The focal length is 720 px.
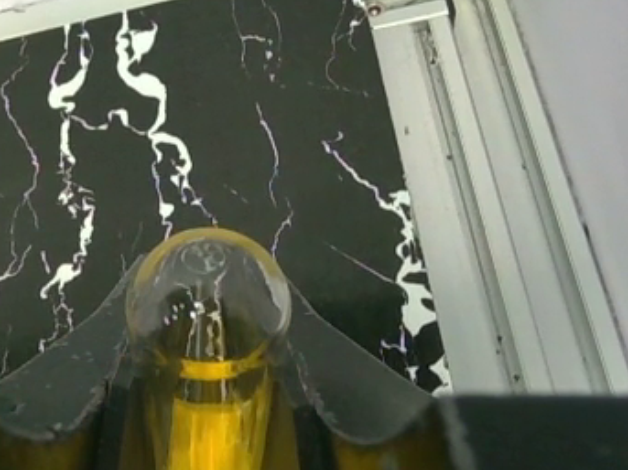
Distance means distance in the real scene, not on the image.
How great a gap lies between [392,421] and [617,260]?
296 mm

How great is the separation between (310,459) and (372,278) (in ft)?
0.82

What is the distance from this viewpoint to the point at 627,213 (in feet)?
1.05

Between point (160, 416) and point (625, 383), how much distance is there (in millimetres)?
283

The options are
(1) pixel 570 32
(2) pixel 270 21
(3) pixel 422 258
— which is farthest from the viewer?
(2) pixel 270 21

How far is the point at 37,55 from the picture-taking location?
369mm

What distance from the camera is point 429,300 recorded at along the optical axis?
308 millimetres

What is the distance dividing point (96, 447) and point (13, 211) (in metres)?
0.30

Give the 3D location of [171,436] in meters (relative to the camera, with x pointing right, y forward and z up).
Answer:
(-0.022, 0.110, -0.031)

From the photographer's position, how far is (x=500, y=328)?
32.3cm

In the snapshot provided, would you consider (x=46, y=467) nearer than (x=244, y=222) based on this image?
Yes

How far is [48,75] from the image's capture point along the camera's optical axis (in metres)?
0.36

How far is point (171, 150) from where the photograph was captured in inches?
13.48

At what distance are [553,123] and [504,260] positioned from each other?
0.09 metres

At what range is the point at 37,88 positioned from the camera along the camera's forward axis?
1.190 ft

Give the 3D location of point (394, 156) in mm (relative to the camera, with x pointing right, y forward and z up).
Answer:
(35, 329, 36)

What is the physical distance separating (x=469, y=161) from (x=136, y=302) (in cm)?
26.0

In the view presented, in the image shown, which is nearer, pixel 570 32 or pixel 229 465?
pixel 229 465

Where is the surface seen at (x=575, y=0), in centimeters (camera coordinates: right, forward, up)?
(11.2, 31.9, 10.1)

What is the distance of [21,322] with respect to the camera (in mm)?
323

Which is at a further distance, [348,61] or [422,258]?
[348,61]

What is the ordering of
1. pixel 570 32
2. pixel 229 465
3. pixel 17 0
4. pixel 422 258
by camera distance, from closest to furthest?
pixel 229 465 < pixel 422 258 < pixel 570 32 < pixel 17 0

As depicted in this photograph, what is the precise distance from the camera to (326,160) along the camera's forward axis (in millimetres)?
333
